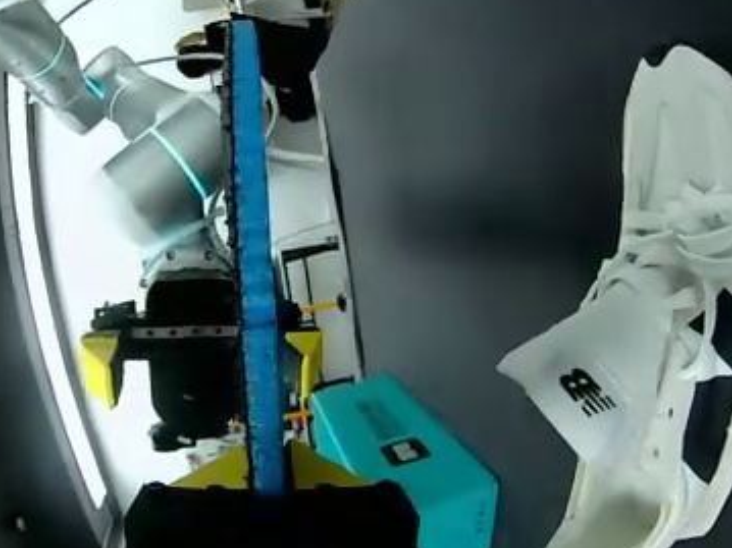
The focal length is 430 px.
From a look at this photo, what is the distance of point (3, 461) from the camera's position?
90.51 inches

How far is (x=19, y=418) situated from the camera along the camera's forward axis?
2367 mm

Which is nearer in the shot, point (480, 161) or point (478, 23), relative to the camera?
point (478, 23)

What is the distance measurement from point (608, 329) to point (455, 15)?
366 mm

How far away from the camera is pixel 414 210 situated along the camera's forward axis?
59.2 cm

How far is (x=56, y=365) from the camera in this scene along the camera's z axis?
8.227 ft

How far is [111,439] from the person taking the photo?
9.807 ft

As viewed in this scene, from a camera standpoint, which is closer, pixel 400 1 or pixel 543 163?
pixel 543 163

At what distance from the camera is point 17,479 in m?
2.356

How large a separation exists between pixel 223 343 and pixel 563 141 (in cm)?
29.0

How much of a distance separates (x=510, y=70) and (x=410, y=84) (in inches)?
8.15

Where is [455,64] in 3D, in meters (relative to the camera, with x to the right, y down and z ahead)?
(0.103, -0.217, 0.410)

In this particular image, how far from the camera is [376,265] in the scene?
2.597 ft

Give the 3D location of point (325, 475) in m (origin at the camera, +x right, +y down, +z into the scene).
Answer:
(-0.008, 0.046, 0.091)

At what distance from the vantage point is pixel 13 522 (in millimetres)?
2152

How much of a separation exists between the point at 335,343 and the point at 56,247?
7.706 ft

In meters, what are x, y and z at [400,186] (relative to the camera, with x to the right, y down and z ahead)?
(0.053, -0.127, 0.621)

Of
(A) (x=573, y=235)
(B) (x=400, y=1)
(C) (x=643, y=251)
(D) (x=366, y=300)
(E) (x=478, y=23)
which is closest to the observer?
(C) (x=643, y=251)

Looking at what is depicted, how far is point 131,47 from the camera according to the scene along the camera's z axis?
106.15 inches

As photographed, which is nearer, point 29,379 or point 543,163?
point 543,163

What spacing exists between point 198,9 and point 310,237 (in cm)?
206.3

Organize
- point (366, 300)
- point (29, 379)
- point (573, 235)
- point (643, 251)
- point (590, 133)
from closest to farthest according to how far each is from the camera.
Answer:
point (643, 251) → point (590, 133) → point (573, 235) → point (366, 300) → point (29, 379)

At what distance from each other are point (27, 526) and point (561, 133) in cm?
431.5
